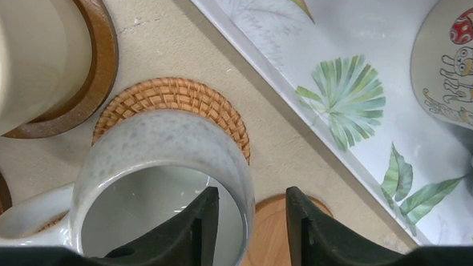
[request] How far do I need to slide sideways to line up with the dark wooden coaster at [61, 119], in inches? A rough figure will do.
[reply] Left: 5 in.
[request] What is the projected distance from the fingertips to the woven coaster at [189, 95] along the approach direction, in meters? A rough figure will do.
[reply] 0.08 m.
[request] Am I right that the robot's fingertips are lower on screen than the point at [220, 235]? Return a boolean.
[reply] False.
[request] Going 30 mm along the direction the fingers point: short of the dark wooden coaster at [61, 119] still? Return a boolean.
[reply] True
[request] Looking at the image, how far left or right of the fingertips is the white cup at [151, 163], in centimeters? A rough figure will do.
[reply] Left: 4 cm.
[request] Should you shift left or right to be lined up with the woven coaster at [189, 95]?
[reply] Left.
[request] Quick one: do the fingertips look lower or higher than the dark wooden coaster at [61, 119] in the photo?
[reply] Lower.
